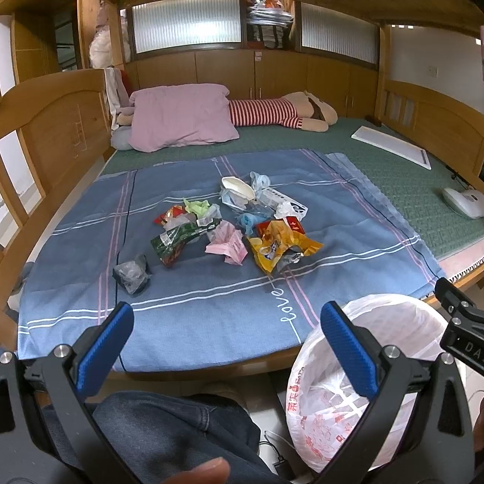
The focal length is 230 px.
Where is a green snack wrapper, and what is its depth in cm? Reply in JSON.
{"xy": [168, 246], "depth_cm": 42.2}
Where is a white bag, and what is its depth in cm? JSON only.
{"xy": [323, 409], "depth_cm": 29.2}
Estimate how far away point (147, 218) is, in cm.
55.9
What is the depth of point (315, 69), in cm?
120.6
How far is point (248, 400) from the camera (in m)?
0.538
